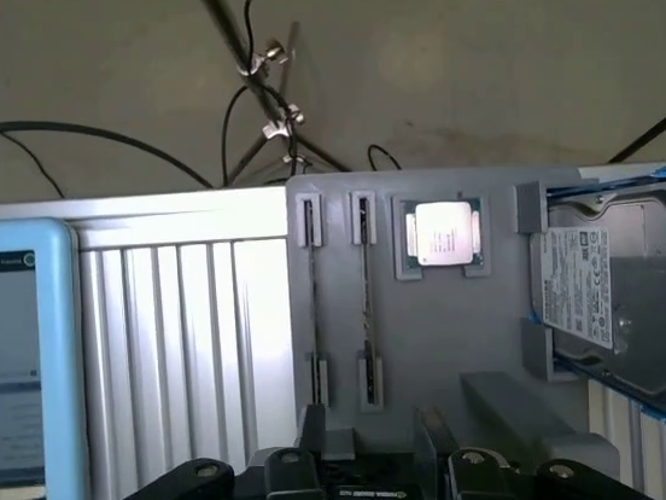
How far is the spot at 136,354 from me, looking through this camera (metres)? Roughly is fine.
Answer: 0.34 meters
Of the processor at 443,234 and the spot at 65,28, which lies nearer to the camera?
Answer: the processor at 443,234
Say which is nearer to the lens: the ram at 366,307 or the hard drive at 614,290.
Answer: the hard drive
